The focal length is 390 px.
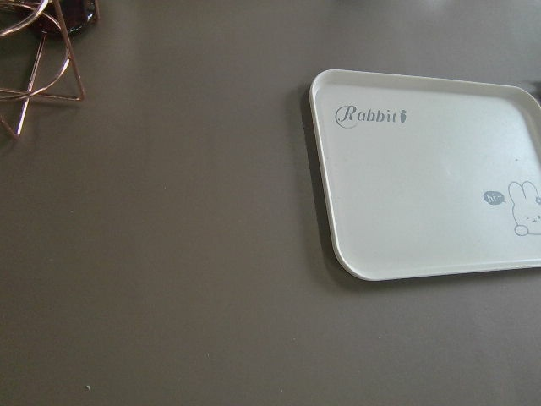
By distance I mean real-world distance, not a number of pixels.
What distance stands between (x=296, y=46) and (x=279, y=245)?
0.735 feet

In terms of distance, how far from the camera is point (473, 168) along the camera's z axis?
433 millimetres

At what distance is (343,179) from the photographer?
0.383 meters

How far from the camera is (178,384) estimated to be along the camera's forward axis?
0.289 metres

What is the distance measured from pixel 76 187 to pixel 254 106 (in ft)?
0.580

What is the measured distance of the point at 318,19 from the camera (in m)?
0.447

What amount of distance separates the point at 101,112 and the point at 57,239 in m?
0.116

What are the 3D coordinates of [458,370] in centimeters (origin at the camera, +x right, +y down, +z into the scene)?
(16.8, 14.8, 35.1)

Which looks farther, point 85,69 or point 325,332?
point 85,69

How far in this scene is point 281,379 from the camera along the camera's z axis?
1.012 feet

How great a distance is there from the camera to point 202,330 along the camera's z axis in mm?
305

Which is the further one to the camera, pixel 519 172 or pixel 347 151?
pixel 519 172

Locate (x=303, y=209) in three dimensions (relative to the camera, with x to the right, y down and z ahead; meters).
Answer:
(0.030, 0.004, 0.362)

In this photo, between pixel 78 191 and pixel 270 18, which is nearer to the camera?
pixel 78 191

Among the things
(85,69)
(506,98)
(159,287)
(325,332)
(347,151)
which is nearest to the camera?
(159,287)

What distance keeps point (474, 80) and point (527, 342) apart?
0.998 feet

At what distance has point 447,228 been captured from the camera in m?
0.397

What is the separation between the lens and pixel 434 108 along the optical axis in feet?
1.467

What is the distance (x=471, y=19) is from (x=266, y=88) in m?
0.326

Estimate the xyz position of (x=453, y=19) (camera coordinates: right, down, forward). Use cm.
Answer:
(23.8, -24.2, 51.1)

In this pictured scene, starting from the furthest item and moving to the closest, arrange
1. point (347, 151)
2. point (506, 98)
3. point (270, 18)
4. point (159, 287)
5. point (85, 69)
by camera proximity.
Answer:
1. point (506, 98)
2. point (270, 18)
3. point (347, 151)
4. point (85, 69)
5. point (159, 287)

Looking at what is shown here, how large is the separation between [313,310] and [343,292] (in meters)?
0.033

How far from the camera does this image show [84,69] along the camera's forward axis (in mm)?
351
